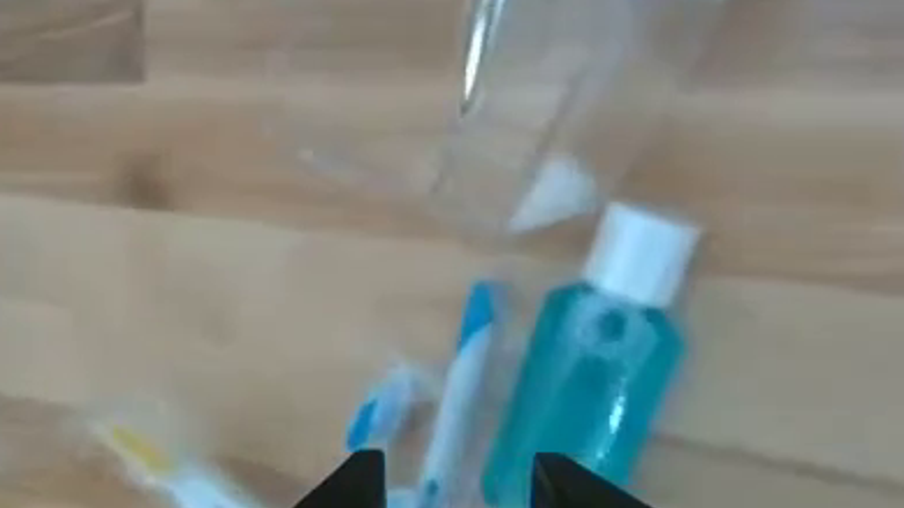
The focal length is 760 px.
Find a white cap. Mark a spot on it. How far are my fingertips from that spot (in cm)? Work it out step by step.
Where the fingertips would meet: pixel (460, 480), depth ≈ 10.9 cm
White cap: pixel (647, 242), depth ≈ 18.0 cm
Forward = object depth − fingertip depth = 18.0 − 10.9 = 7.1 cm
Right of the fingertips ≈ 5.2 cm
Down from the fingertips ≈ -4.5 cm
Total distance = √(forward² + right² + down²) = √(7.1² + 5.2² + (-4.5)²) = 9.9 cm
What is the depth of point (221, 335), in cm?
26.8
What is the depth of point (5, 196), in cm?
30.9
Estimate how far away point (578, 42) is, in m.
0.189
